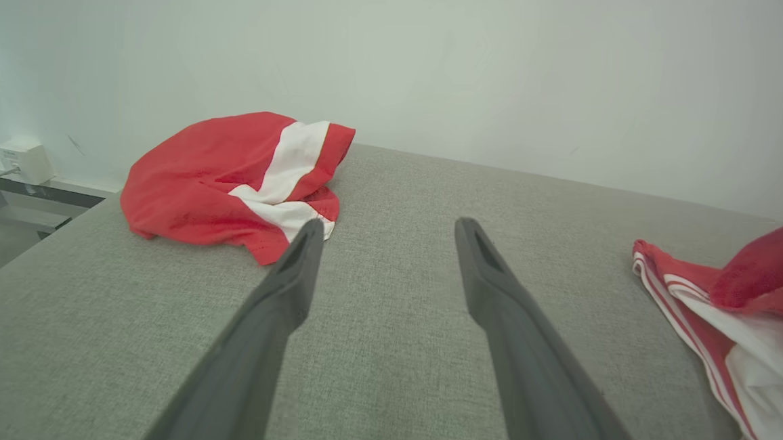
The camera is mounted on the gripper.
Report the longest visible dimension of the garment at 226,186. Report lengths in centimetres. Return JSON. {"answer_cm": 19.2}
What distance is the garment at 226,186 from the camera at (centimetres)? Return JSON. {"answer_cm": 25.1}
